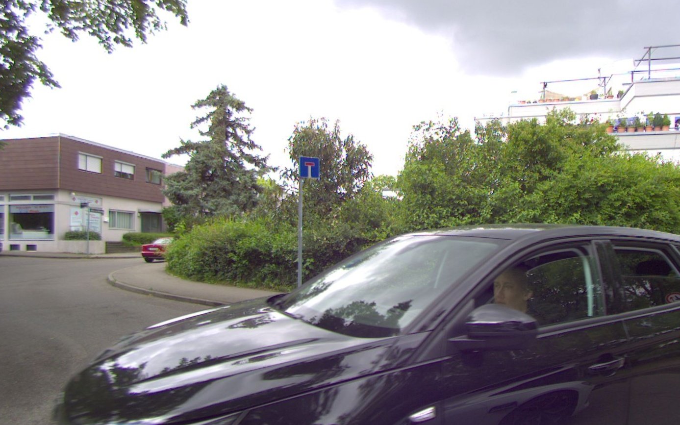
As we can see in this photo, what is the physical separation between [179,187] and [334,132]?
9357mm

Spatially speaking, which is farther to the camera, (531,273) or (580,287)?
(580,287)

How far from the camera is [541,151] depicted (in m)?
11.4

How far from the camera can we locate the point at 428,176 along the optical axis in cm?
1082

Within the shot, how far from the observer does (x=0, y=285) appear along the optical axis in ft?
45.9

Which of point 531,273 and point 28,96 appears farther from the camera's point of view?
point 28,96

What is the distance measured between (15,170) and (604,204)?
3481 cm

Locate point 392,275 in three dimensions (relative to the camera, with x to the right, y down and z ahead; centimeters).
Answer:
(38, 43, 340)

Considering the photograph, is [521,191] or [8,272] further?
[8,272]

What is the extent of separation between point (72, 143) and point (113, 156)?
129 inches

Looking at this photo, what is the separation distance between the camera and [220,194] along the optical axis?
2244 cm

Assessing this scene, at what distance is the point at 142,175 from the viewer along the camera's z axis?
4144cm

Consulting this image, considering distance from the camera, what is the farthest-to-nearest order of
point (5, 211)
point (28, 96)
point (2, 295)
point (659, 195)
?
point (5, 211) > point (2, 295) > point (28, 96) > point (659, 195)

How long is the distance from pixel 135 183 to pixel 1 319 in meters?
31.3

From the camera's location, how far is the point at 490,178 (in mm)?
12182

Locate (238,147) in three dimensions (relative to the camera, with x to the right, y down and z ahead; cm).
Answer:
(-479, -297, 2404)

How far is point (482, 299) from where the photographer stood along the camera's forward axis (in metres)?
3.72

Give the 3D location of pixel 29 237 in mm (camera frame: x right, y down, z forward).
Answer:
(-19504, 1596, 32887)

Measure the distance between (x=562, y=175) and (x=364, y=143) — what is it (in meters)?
6.33

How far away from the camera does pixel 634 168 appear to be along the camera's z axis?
10188mm

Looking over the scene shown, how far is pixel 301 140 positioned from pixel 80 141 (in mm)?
25865

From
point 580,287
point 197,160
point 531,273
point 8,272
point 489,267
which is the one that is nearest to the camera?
point 531,273

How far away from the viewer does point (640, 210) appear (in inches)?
390
